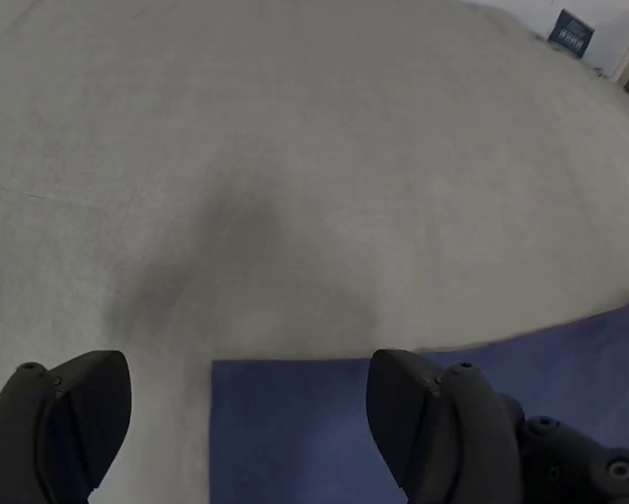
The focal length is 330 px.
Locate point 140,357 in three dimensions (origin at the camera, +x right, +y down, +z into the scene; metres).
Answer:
(-0.081, 0.054, 0.138)

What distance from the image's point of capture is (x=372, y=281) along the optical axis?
185 millimetres

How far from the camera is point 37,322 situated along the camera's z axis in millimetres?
127

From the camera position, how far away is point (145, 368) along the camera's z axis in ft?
0.450

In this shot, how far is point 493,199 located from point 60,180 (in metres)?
0.321

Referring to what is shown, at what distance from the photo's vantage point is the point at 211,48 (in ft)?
0.844

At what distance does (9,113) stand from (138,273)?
20.6 cm

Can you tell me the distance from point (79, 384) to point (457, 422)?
0.097m

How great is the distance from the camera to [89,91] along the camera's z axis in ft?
0.658

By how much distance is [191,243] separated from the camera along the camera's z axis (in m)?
0.169

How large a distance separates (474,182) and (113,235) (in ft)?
0.863

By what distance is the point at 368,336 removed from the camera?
0.171 meters

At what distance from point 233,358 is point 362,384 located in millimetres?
66

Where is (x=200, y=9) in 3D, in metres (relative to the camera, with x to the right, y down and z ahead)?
(-0.127, -0.292, 0.300)

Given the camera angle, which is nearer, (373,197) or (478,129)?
(373,197)

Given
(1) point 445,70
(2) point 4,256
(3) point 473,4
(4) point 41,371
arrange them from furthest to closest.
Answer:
(3) point 473,4, (1) point 445,70, (2) point 4,256, (4) point 41,371

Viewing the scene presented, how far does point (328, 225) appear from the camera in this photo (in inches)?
7.65

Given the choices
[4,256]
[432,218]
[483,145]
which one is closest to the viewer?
[4,256]

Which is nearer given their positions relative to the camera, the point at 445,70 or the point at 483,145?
the point at 483,145

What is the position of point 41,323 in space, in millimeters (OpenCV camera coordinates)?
(-140, 44, 128)

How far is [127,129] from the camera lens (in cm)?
19.2

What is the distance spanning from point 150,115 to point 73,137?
62 millimetres
